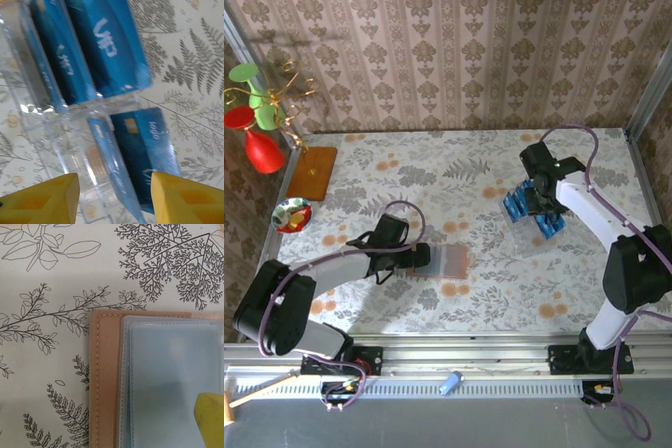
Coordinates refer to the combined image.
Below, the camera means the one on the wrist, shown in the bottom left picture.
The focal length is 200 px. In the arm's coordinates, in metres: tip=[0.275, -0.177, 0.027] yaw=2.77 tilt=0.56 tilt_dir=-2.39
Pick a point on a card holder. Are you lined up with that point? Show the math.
Card holder: pixel (103, 383)
Spot straight below the gripper: (87, 398)
Gap right in the picture ≈ 0.009 m
Gap up in the picture ≈ 0.007 m
Picture right, in the arm's axes = (cos(yaw), sin(yaw)) = (cos(2.77), sin(2.77)) = (-0.932, 0.363)
Picture up, in the arm's axes = (-sin(yaw), cos(yaw)) = (-0.363, -0.932)
Move = gap right * picture right + gap up * picture up = 0.009 * (-0.932, 0.363) + 0.007 * (-0.363, -0.932) = (-0.011, -0.003) m
Target = tip + move = (0.275, -0.177) + (-0.011, -0.003) = (0.264, -0.180) m
Length of the move = sqrt((-0.011)^2 + (-0.003)^2) = 0.011 m
Lined up (within 0.02 m)? 0.011 < 0.02, so yes
